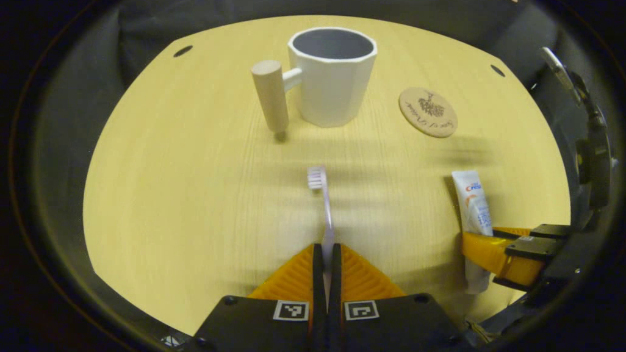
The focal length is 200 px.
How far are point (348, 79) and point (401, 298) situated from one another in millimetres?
188

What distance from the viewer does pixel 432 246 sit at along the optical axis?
0.580ft

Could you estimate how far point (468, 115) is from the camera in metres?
0.236

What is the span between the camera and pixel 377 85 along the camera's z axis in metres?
0.257

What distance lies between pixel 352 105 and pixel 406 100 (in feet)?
0.360

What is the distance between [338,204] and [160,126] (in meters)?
0.314

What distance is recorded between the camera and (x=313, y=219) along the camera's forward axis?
19.3 cm

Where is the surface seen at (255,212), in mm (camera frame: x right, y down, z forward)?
(-61, 44, 195)

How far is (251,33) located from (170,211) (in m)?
0.466

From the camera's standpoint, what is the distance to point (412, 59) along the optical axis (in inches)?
11.27

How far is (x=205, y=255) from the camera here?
0.176 m

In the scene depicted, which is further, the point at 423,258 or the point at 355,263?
the point at 423,258

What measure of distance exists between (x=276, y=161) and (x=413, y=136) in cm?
17.9

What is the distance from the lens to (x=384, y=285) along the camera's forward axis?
85mm

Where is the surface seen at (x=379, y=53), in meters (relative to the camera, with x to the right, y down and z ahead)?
(0.129, -0.270, 0.290)

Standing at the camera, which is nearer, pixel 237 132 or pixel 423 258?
pixel 423 258

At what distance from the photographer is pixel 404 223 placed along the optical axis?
0.618 ft

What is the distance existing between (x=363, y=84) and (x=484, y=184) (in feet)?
0.762

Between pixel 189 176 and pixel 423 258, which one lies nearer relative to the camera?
pixel 423 258

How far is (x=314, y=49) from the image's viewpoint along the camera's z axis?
182mm

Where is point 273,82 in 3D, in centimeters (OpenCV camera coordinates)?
(-3.2, -8.3, 13.4)

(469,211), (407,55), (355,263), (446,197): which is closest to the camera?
(355,263)

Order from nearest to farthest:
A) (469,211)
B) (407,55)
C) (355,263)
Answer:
(355,263) < (469,211) < (407,55)
